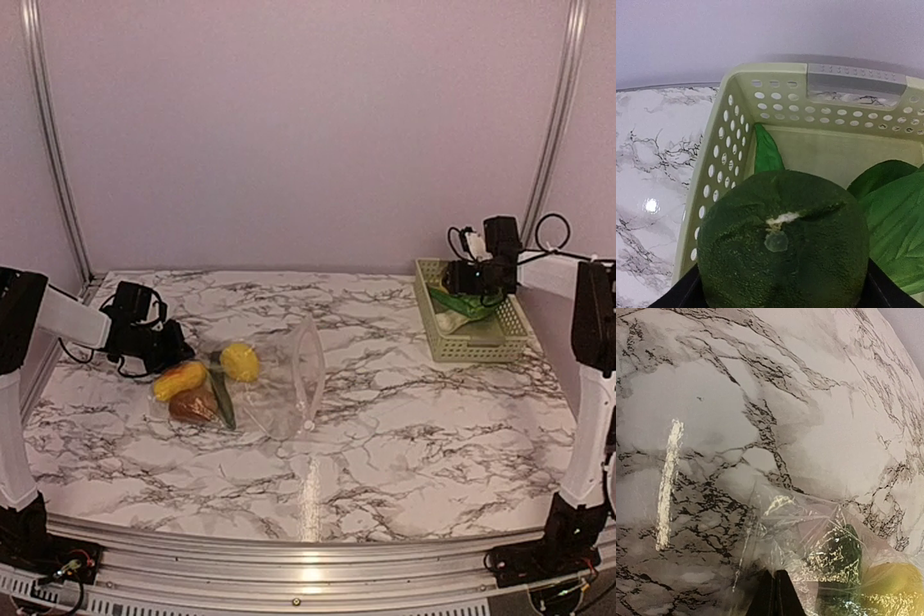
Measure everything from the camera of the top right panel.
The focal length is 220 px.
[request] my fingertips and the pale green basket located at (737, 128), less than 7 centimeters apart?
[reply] No
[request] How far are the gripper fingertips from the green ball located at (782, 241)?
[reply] About 39 millimeters
